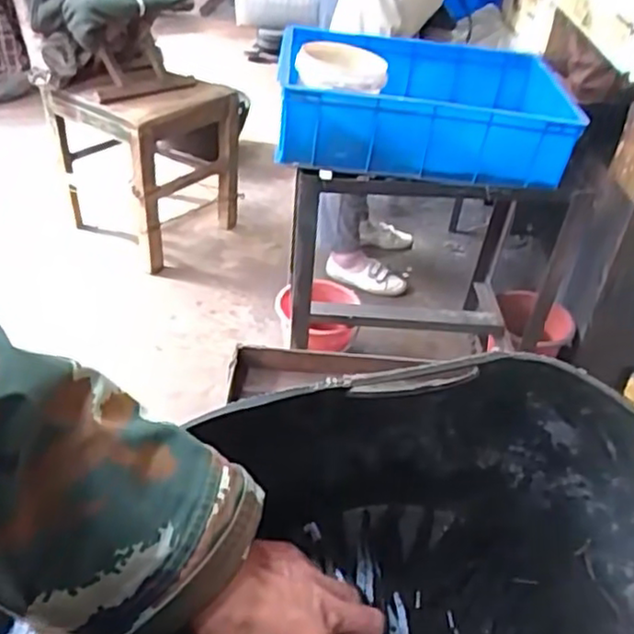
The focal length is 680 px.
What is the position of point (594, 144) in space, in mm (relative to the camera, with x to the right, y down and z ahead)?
(642, -400, 1556)

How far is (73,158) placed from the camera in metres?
2.31

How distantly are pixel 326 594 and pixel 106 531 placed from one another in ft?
0.52

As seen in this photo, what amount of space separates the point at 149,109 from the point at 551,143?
3.952ft

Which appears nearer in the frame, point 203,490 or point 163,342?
point 203,490

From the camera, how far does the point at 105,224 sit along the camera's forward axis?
238.6 cm

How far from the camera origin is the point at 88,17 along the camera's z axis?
6.107 feet

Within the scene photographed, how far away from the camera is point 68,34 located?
1971mm

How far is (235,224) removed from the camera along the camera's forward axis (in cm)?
227.7

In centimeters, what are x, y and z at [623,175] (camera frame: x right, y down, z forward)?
(68.1, -31.4, 149.2)

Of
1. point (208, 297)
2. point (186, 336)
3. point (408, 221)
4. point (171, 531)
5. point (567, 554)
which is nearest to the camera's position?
point (171, 531)

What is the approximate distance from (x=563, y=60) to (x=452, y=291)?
34.63 inches

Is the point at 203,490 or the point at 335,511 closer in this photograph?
the point at 203,490

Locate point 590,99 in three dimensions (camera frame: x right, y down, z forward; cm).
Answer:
(60.7, -48.3, 148.7)

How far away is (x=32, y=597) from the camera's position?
0.34 m

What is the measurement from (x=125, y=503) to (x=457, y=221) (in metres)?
2.15

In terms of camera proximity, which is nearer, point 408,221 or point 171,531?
point 171,531

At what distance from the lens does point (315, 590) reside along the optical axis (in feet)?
1.42

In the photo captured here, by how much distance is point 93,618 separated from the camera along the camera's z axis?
1.199 ft

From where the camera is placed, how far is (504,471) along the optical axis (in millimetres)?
559

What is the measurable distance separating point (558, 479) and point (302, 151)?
0.83 meters

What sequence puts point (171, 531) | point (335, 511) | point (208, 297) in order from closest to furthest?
point (171, 531) → point (335, 511) → point (208, 297)

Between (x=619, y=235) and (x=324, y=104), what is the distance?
78.8cm
